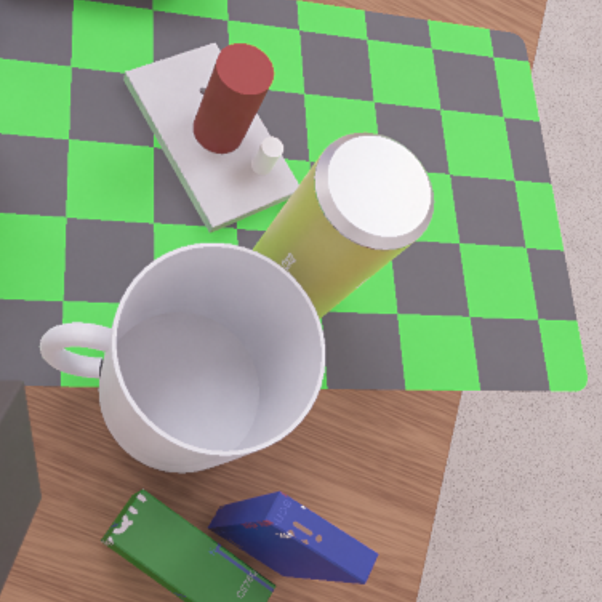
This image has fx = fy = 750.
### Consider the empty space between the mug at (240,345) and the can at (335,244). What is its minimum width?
About 1.1 cm

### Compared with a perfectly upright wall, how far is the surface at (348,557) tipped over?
About 89 deg

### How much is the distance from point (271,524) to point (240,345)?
About 13.8 cm

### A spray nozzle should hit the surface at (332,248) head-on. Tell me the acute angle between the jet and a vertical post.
About 90 deg

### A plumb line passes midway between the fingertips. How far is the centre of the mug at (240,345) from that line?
About 7.2 cm

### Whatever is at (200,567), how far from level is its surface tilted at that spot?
About 0 deg

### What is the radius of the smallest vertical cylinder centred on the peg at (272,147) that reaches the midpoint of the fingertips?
About 21.2 cm

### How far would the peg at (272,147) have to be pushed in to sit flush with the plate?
About 2.2 cm

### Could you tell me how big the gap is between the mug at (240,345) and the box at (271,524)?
About 1.8 cm

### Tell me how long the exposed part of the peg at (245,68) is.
About 6.2 cm

